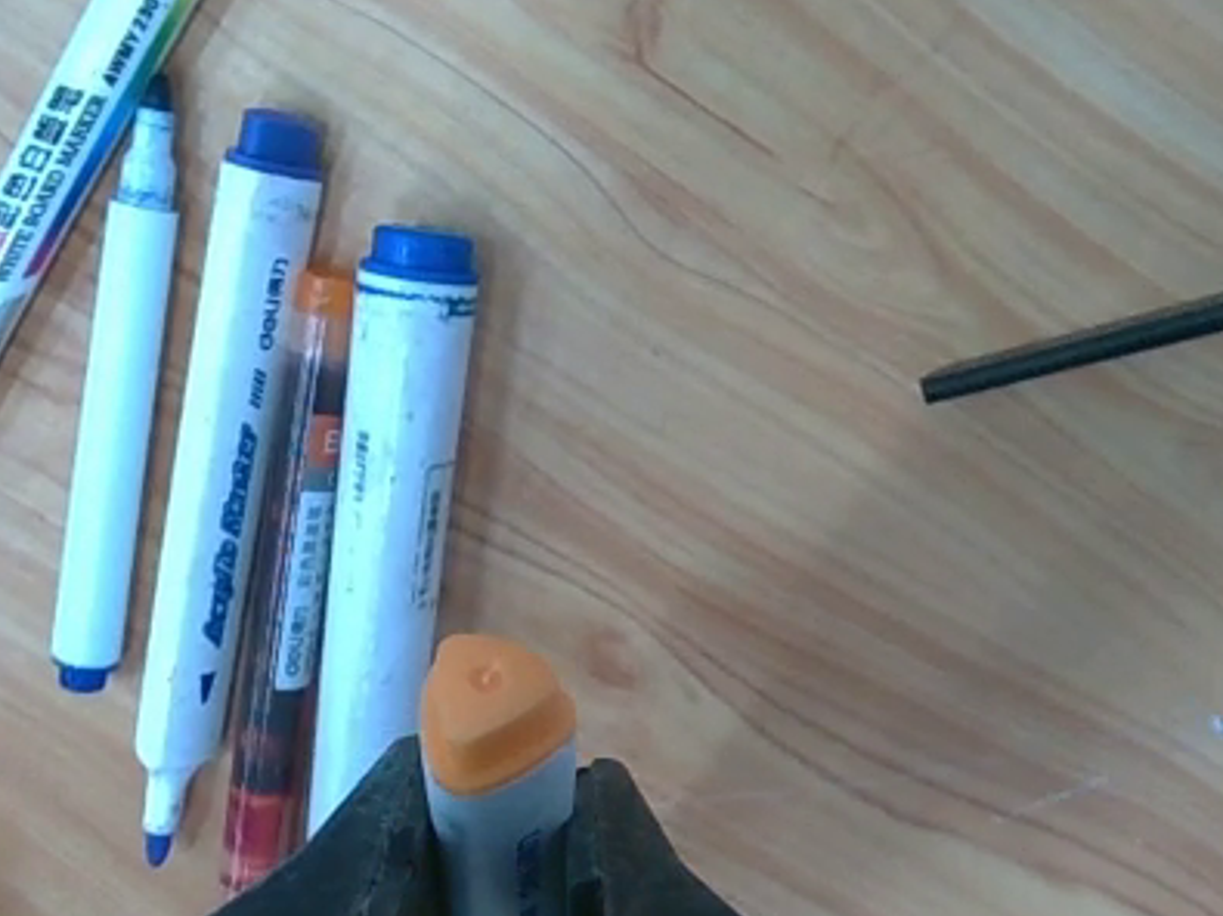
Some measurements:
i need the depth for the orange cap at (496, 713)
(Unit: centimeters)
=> 11.1 centimeters
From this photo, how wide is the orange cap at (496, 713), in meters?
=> 0.013 meters
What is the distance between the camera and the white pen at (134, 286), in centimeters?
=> 17.7 centimeters
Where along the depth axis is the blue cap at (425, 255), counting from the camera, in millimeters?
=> 164 millimeters
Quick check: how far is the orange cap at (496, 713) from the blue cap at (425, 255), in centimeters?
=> 7.6 centimeters
